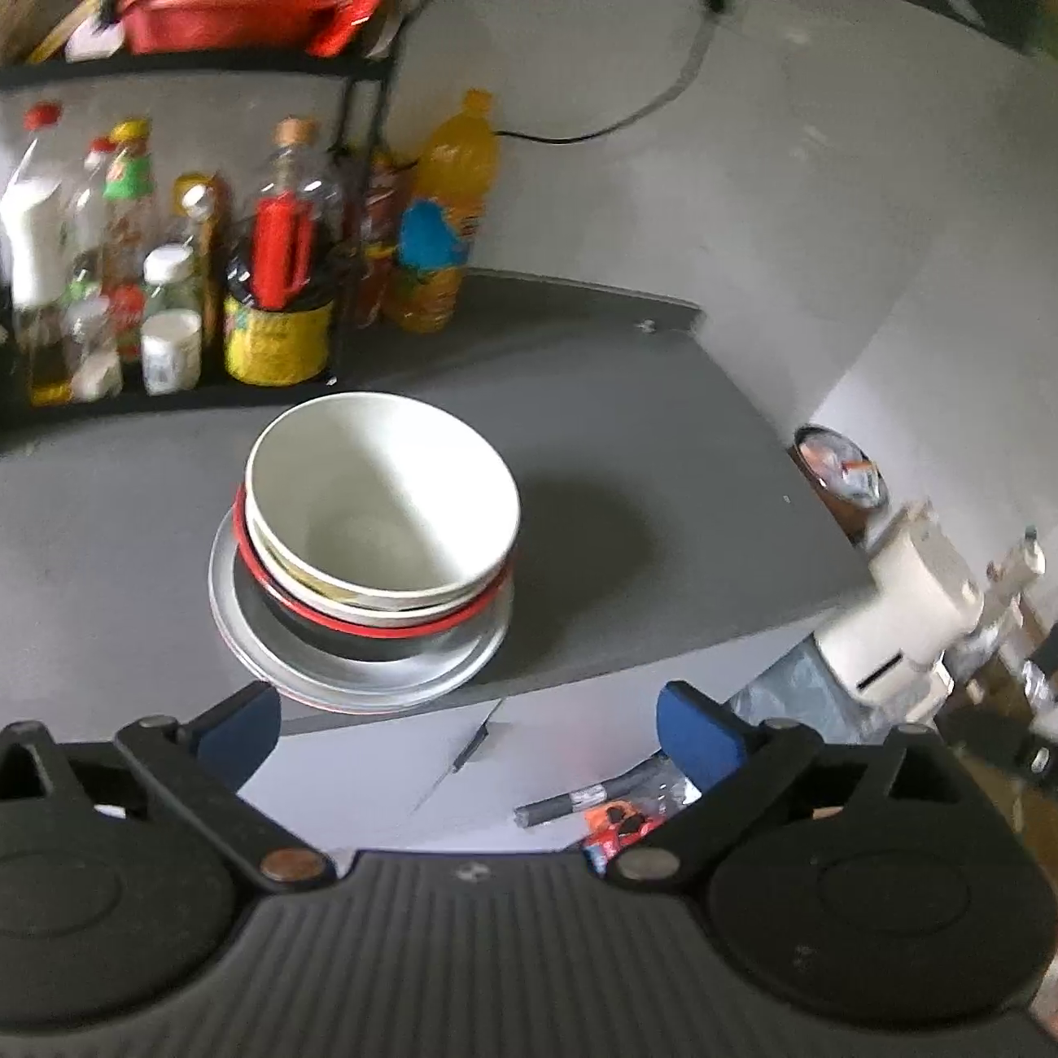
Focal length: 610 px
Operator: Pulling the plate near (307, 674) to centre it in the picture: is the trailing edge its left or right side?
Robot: left
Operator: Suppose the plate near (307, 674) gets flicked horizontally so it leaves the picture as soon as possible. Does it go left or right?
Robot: left
